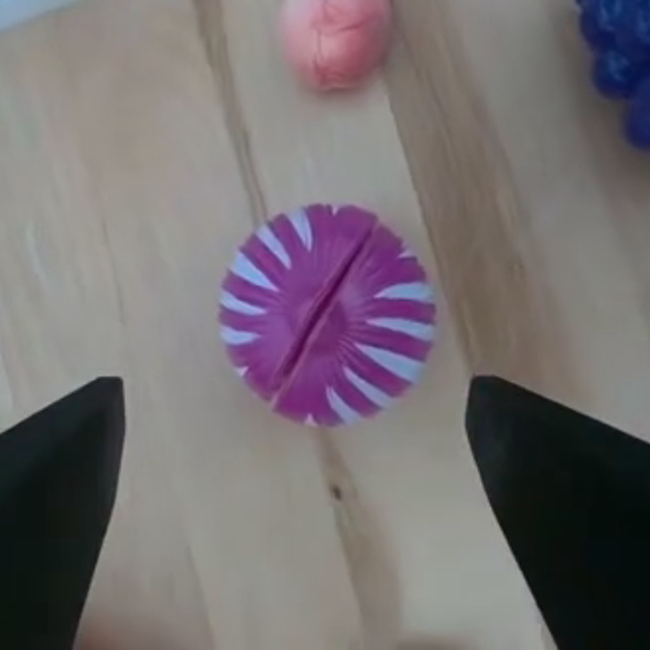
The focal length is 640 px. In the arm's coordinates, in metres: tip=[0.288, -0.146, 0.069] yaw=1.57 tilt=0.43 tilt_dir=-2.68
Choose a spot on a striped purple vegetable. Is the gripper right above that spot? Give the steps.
Striped purple vegetable: at (327, 304)
Spot straight below the gripper: (322, 388)
Error right in the picture ≈ 0.002 m
Error up in the picture ≈ 0.019 m
Picture right, in the arm's axes = (cos(yaw), sin(yaw)) = (cos(1.57), sin(1.57)) = (0.001, 1.000)
Picture up, in the arm's axes = (-sin(yaw), cos(yaw)) = (-1.000, 0.001)
Move = error right × picture right + error up × picture up = 0.002 × (0.001, 1.000) + 0.019 × (-1.000, 0.001) = (-0.019, 0.002) m
Goal = tip + move = (0.288, -0.146) + (-0.019, 0.002) = (0.269, -0.144) m
Distance to move = √((-0.019)² + 0.002²) = 0.019 m
Lined up (within 0.02 m)? 0.019 < 0.02, so yes
